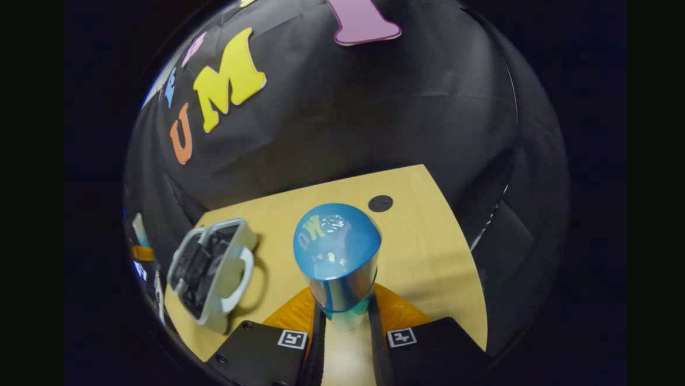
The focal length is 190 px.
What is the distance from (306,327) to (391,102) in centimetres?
60.3

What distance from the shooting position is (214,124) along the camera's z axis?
538 millimetres

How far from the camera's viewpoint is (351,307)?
8.0cm

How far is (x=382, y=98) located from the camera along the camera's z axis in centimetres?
50.0

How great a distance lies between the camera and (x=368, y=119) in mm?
542

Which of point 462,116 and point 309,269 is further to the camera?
point 462,116

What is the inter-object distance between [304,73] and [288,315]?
0.61 meters

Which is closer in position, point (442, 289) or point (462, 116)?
point (442, 289)

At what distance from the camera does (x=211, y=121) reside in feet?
1.73

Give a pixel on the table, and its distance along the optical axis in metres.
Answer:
(428, 260), 0.288 metres

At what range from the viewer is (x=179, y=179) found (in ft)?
2.08

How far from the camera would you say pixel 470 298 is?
20.0cm

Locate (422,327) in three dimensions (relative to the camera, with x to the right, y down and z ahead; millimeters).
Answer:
(38, 68, 62)

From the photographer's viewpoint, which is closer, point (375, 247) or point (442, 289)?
point (375, 247)

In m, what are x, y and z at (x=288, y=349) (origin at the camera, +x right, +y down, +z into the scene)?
(-0.023, 0.071, 0.050)

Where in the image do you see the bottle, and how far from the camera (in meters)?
[337,260], 0.063 meters

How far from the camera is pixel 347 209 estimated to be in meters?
0.08

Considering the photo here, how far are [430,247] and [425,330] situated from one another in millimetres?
280

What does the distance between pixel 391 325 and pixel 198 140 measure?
0.82 meters
